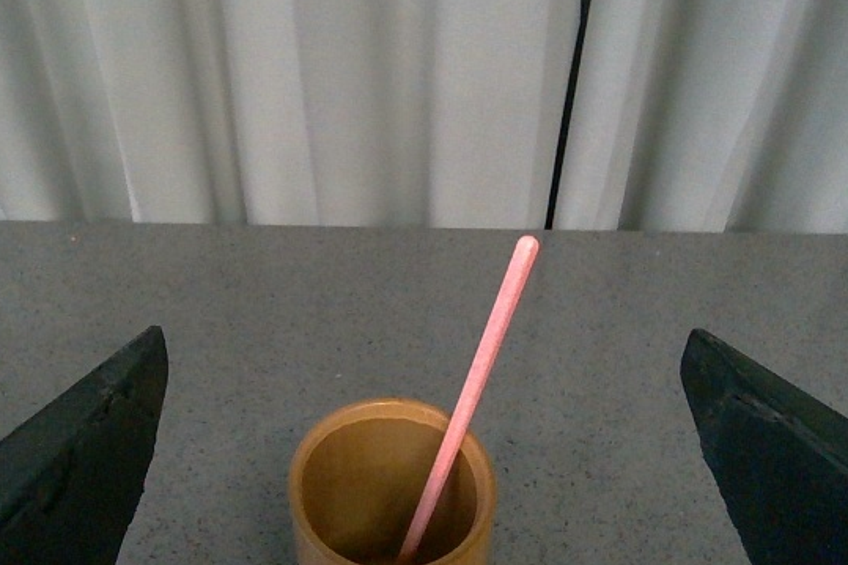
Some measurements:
Would you say the end effector should go up or down, in its camera view, to point directly at the cup at (362, 463)? -> Down.
Determine the left-right offset of the cup at (362, 463) from the fingertips. -> Left 7mm.
Would the hand remain short of the cup at (362, 463) following a 52mm forward move along its axis? Return a boolean. -> True
